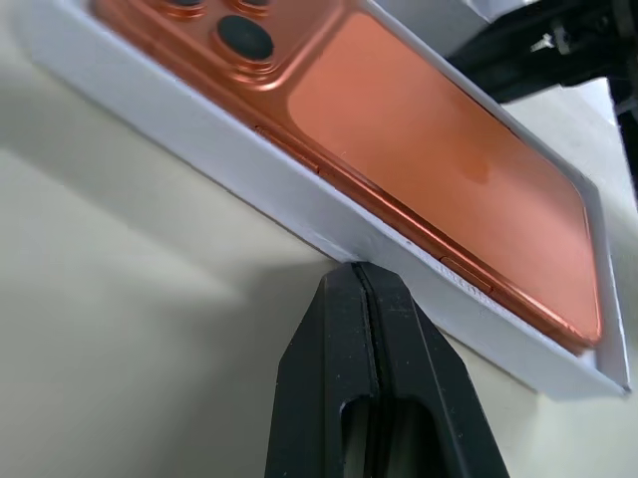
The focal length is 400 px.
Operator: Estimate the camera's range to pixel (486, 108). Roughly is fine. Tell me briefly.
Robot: It's roughly 6 inches from the lens.
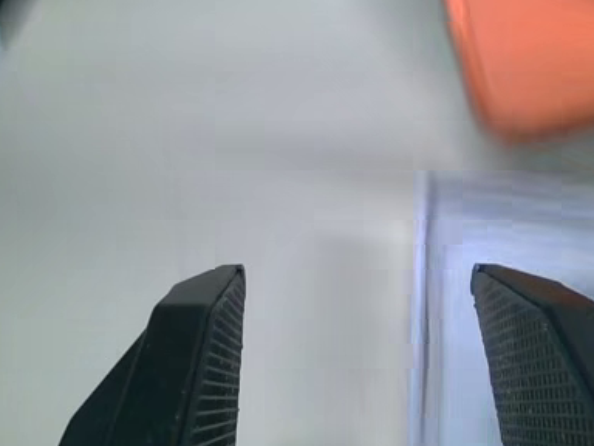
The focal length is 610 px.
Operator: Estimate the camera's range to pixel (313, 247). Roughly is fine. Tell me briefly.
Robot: It's roughly 6 inches from the lens.
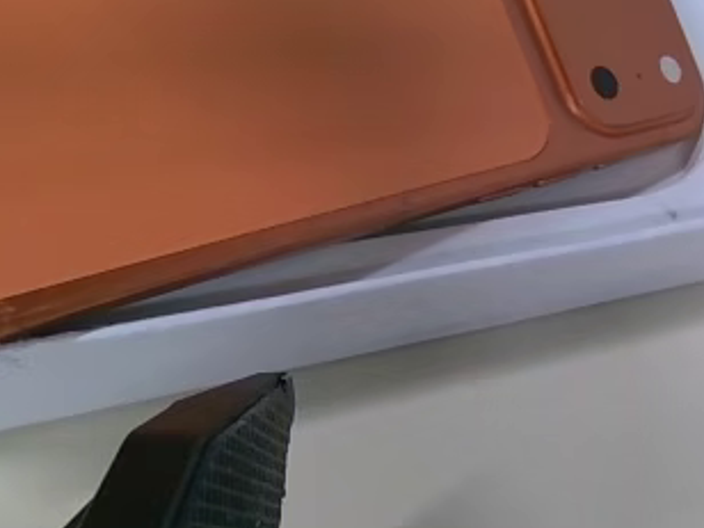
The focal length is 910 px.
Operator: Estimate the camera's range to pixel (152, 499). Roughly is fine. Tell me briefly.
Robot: It's roughly 3 inches from the lens.
